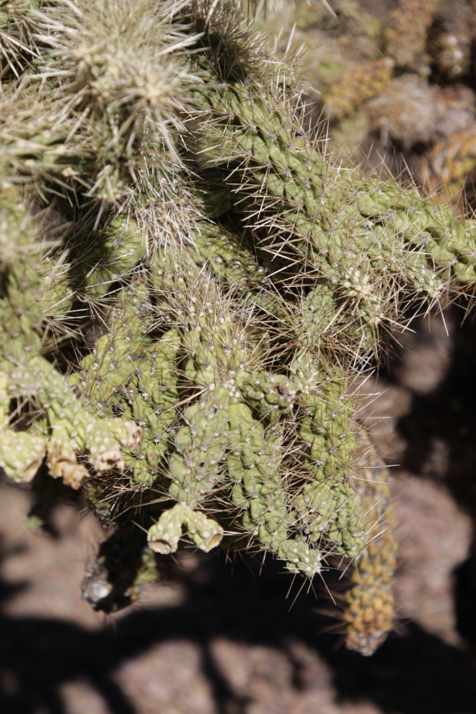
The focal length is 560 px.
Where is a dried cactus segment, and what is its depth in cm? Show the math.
Location: (373, 565)
Edges: (366, 655), (372, 448)
Size in the image = sqrt((372 - 366)^2 + (655 - 448)^2) = 207 px
Actual size: about 13.3 cm
Distance = focal length * actual size / size in the image = 560 * 13.3 / 207 = 36.0 cm
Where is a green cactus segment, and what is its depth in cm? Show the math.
Location: (327, 460)
Edges: (307, 355), (339, 552)
Size in the image = sqrt((339 - 307)^2 + (552 - 355)^2) = 200 px
Actual size: about 9.9 cm
Distance = focal length * actual size / size in the image = 560 * 9.9 / 200 = 27.7 cm
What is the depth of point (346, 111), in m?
0.41
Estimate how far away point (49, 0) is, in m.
0.26
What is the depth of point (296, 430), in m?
0.29
